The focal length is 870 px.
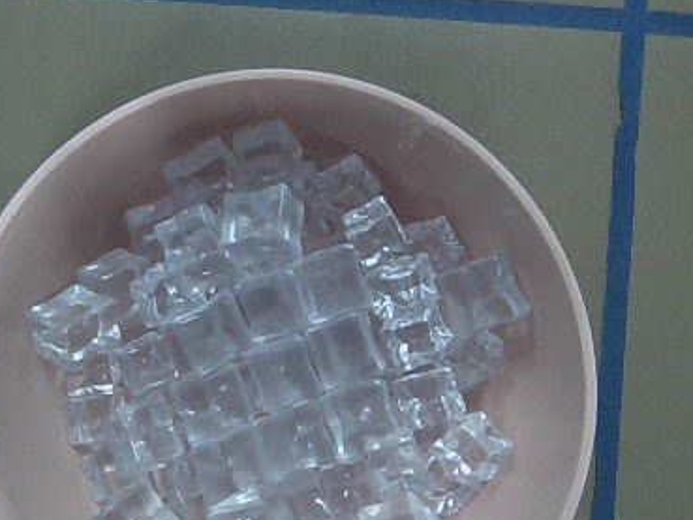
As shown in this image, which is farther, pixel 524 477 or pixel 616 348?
pixel 616 348

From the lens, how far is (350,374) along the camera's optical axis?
30.9 centimetres

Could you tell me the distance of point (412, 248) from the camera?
31.7 centimetres

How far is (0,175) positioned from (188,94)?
0.425ft

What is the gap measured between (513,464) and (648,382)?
0.307 ft

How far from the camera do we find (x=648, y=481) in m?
0.371

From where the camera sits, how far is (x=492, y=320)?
311 mm

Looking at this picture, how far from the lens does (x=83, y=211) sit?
11.87 inches

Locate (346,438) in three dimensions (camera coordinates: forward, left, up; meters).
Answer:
(0.310, 0.000, -0.064)

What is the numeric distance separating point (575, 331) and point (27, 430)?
0.190 meters

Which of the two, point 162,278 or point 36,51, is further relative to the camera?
point 36,51

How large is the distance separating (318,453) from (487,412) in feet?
0.215

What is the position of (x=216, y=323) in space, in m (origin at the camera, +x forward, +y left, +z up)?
(0.306, 0.046, -0.023)

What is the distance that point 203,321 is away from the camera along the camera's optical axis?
1.003ft

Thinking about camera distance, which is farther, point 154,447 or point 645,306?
point 645,306

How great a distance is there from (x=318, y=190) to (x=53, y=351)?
0.113 meters

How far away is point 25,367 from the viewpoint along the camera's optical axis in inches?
11.92

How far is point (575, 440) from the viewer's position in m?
0.279

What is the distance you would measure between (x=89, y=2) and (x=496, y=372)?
22.8 cm

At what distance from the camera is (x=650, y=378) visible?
1.224 ft

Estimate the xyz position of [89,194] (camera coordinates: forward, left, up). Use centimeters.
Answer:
(29.7, 8.9, 2.3)
